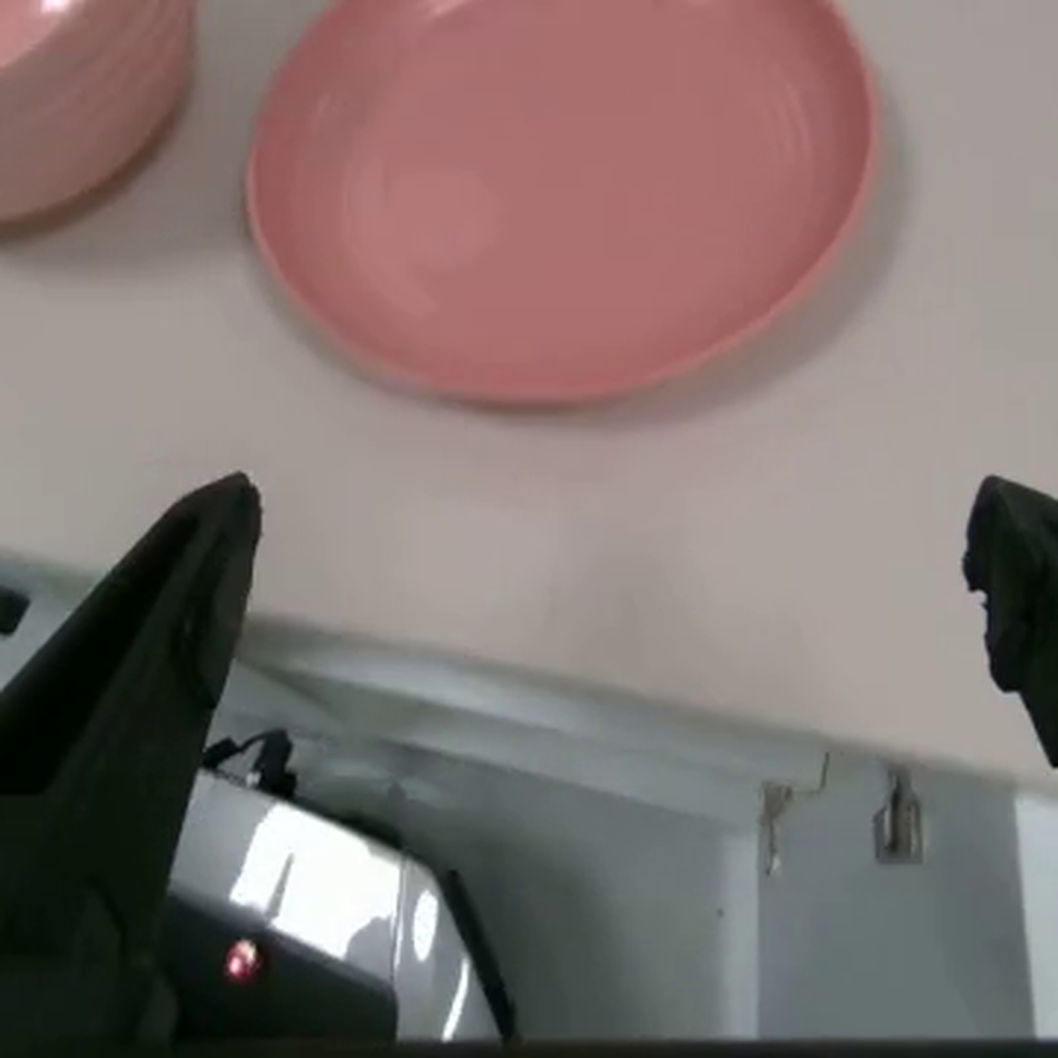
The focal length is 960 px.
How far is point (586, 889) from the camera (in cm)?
94.0
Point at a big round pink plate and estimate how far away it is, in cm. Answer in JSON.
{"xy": [562, 180], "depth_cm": 27.9}
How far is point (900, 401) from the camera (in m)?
0.240
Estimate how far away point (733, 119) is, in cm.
26.9
